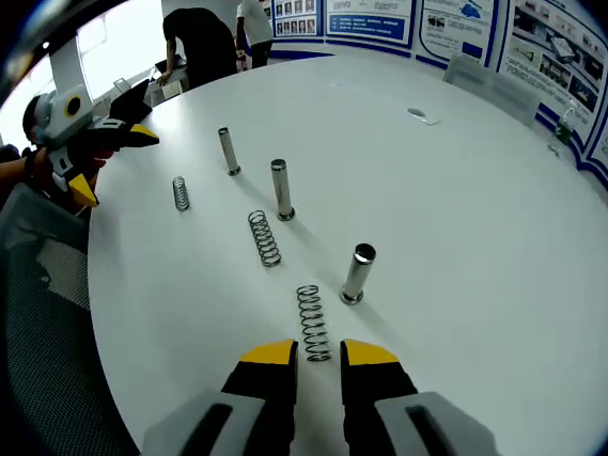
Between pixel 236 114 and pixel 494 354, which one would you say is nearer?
pixel 494 354

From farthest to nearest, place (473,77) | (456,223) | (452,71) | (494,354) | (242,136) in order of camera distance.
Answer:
(452,71) > (473,77) > (242,136) > (456,223) > (494,354)

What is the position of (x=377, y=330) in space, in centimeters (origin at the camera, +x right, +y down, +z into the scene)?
(5.0, 7.0, 13.8)

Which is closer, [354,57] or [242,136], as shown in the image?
[242,136]

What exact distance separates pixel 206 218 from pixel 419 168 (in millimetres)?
251

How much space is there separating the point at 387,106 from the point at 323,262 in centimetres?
37.5

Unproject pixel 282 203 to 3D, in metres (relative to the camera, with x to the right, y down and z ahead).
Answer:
(-0.018, -0.021, 0.189)

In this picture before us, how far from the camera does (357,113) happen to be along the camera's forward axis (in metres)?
0.353

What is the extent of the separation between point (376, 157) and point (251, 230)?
17.6cm

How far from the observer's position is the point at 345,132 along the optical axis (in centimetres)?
30.5

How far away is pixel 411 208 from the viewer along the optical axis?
20.6 centimetres

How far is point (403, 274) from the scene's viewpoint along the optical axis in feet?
0.533

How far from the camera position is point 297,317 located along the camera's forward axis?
0.148 meters

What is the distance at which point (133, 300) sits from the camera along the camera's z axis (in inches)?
6.17

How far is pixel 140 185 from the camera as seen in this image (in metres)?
0.266

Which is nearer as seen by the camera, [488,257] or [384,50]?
[488,257]

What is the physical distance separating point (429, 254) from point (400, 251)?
0.089 ft

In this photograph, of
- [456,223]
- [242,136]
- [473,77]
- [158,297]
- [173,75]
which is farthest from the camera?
[173,75]

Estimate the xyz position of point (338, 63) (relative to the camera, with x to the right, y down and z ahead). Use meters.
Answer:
(0.120, -0.644, 0.705)

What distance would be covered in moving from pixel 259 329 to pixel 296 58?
11.376 ft

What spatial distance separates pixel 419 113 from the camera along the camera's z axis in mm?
368

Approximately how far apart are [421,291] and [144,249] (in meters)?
0.261

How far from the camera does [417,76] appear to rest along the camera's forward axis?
0.640 m
